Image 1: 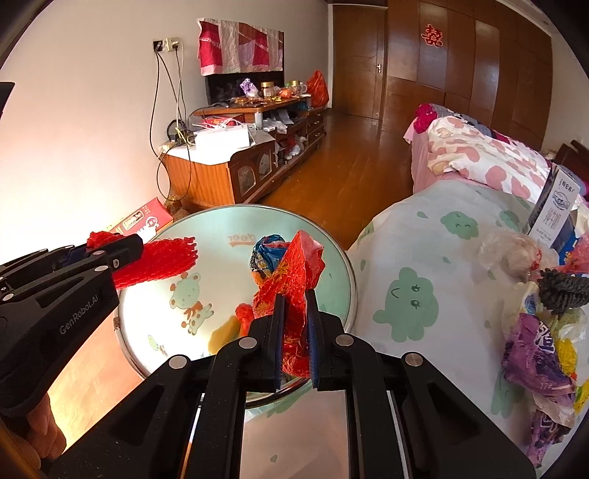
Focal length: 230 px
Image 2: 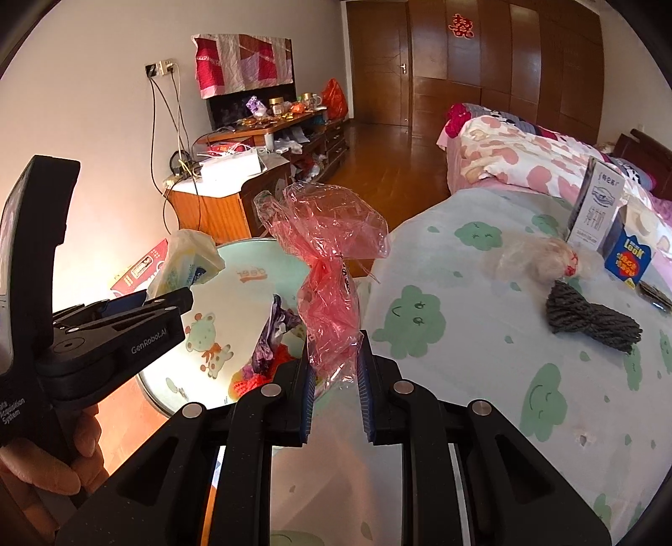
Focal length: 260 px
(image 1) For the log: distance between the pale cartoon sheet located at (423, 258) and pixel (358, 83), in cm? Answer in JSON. {"estimate_cm": 388.7}
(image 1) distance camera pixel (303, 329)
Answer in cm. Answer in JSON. {"estimate_cm": 10.2}
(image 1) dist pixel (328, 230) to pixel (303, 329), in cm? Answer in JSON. {"estimate_cm": 107.2}
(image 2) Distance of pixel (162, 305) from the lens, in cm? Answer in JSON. {"estimate_cm": 12.6}
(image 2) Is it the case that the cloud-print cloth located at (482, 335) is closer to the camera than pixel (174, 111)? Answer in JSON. {"estimate": true}
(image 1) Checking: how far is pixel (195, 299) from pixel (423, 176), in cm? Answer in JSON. {"estimate_cm": 117.6}
